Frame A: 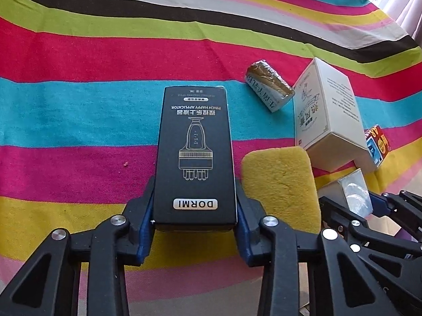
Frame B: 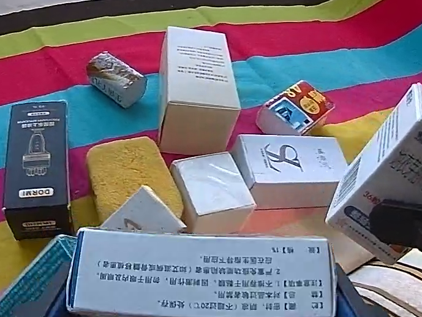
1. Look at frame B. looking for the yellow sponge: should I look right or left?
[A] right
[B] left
[B]
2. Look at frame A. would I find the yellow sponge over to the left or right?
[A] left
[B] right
[B]
